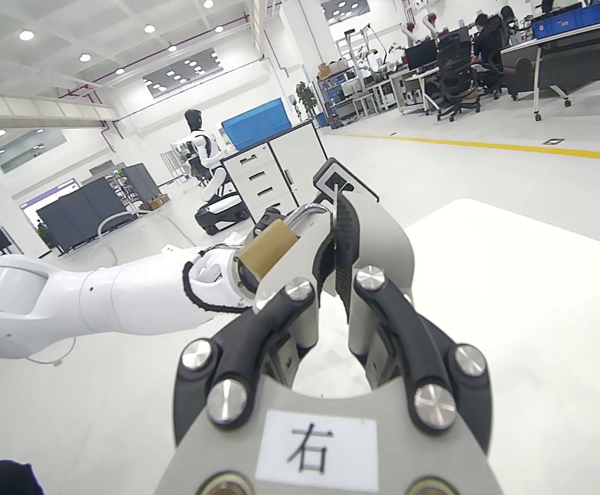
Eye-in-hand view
Q1. How far is the point at (122, 135) from me, looking through this camera?
A1. 6.08 meters

Q2. Estimate the distance between the camera and the point at (40, 156).
A2. 5.83 meters

Q3. Length of the straight line joining the point at (122, 135) and the point at (40, 156)?
A3. 1.79 meters

Q4. What's the distance from my viewpoint to the point at (126, 30)?
A4. 4.50 meters

